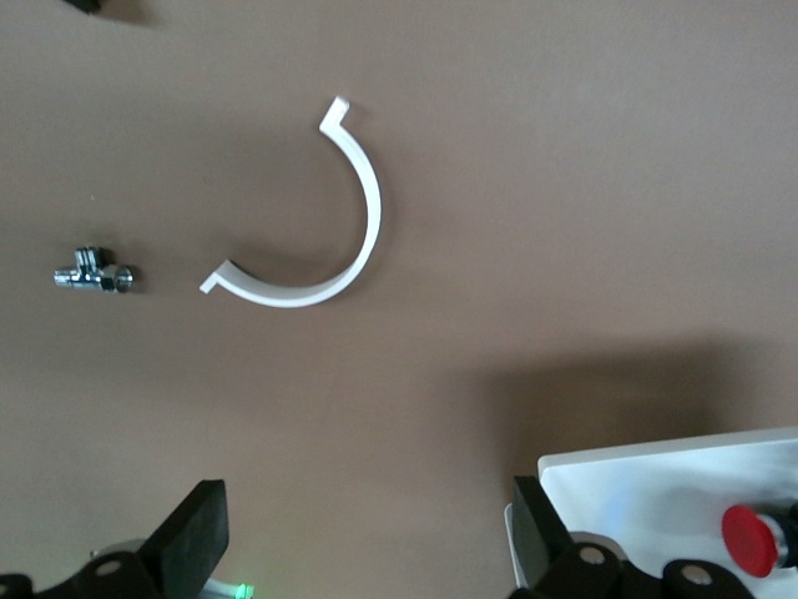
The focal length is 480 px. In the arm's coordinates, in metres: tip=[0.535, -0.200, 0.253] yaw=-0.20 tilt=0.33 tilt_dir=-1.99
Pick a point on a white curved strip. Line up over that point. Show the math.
White curved strip: pixel (373, 214)
Where the gripper would land: (412, 255)
Offset right in the picture ≈ -0.028 m
Offset up in the picture ≈ 0.039 m
Picture right, in the arm's axes = (cos(yaw), sin(yaw)) = (cos(-0.20), sin(-0.20)) = (0.980, -0.199)
Picture up, in the arm's axes = (-sin(yaw), cos(yaw)) = (0.199, 0.980)
Move = offset right × picture right + offset up × picture up = -0.028 × (0.980, -0.199) + 0.039 × (0.199, 0.980) = (-0.020, 0.044) m
Goal = tip + move = (0.535, -0.200) + (-0.020, 0.044) = (0.515, -0.156) m
Distance to move = √((-0.020)² + 0.044²) = 0.048 m
Lined up before the move (within 0.02 m)? 0.048 ≥ 0.02, so no
